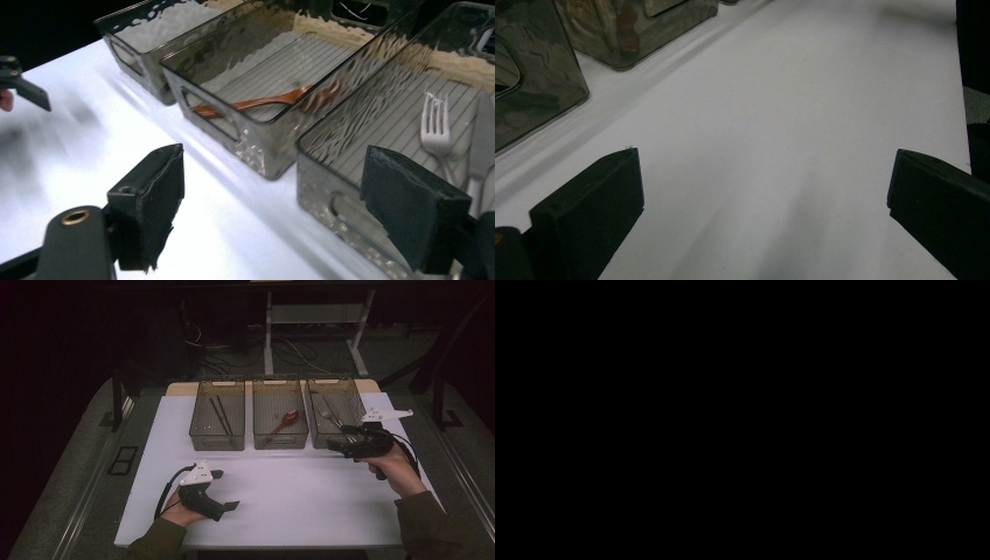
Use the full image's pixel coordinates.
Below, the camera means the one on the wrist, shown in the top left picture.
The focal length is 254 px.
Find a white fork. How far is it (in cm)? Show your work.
Location: (438, 131)
Edge pixels: (422, 141), (450, 138)
Size in the image = sqrt((450 - 422)**2 + (141 - 138)**2) = 28 px
Actual size ~ 2.5 cm
Depth = focal length * actual size / size in the image = 254 * 2.5 / 28 = 22.7 cm
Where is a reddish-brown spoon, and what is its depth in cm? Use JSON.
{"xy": [263, 102], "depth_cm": 29.6}
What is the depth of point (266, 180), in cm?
23.5
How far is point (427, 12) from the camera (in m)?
0.274
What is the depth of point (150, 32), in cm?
41.5
